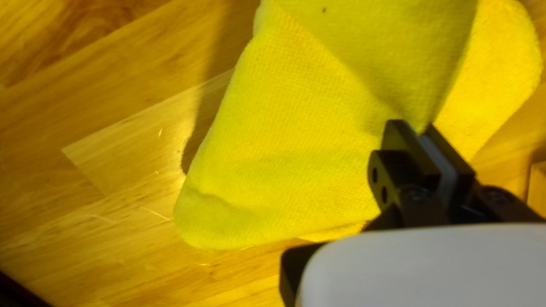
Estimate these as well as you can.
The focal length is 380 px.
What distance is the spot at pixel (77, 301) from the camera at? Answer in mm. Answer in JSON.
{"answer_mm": 324}
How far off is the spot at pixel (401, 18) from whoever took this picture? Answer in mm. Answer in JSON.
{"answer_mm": 142}
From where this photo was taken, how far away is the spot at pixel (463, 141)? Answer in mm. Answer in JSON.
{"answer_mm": 190}
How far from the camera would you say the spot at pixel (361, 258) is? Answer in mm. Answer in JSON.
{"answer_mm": 73}
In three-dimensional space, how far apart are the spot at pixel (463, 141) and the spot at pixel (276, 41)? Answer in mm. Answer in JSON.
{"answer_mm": 103}
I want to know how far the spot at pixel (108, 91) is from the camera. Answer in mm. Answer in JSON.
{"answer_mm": 215}
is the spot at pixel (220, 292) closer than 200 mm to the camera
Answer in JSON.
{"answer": false}
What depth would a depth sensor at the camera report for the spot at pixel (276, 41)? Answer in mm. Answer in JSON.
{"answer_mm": 165}
